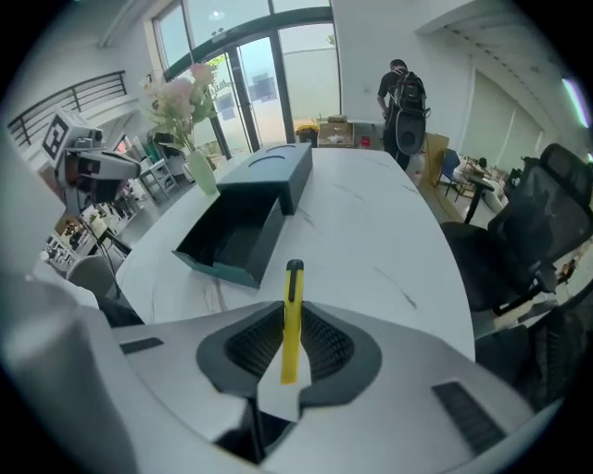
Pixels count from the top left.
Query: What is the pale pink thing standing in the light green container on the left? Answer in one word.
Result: Flowers
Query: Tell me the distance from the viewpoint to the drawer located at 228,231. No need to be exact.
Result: 25 cm
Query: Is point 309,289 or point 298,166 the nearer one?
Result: point 309,289
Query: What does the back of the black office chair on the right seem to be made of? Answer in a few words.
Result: Black mesh fabric
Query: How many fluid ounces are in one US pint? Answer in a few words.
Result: 16 fluid ounces
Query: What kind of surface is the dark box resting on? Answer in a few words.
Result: A white marble-patterned tabletop
